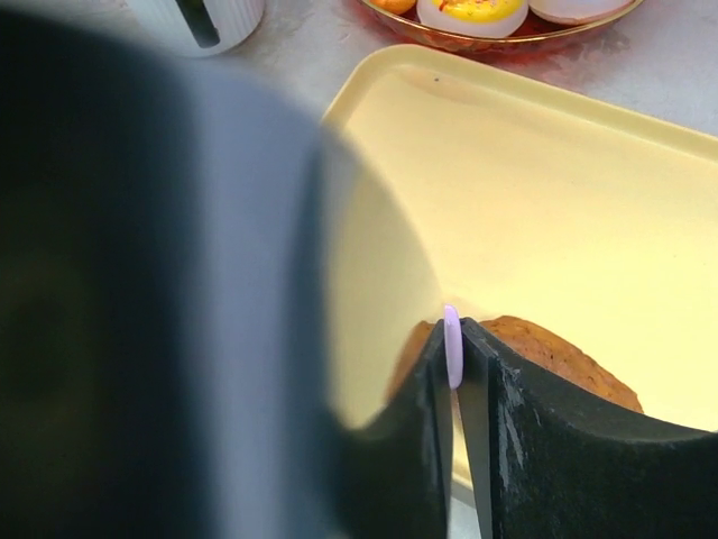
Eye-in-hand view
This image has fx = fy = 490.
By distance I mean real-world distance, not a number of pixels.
distance between the point at (577,172) and the point at (436,72):
10.8 centimetres
distance camera to the point at (654,42):
30.7 centimetres
the point at (528,483) depth (from camera):
7.7 centimetres
